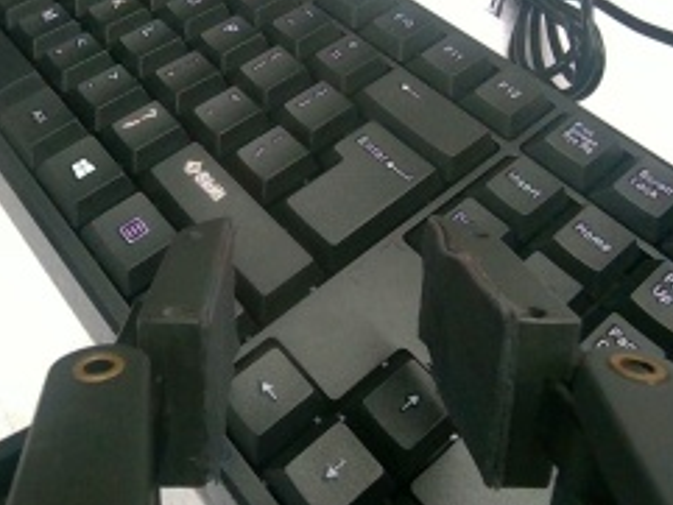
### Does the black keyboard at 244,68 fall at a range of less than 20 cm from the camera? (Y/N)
Y

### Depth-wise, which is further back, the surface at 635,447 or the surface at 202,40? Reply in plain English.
The surface at 202,40, it's more distant.

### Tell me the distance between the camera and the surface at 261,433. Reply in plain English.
The camera is 11.2 cm from the surface at 261,433.

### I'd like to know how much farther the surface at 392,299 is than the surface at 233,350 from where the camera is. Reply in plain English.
It's 4.2 cm farther away.

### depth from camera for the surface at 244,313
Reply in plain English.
Roughly 13.0 cm.

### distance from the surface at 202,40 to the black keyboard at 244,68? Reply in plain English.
Best guess: 1.9 cm.

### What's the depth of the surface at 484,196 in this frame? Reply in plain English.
14.5 cm or so.

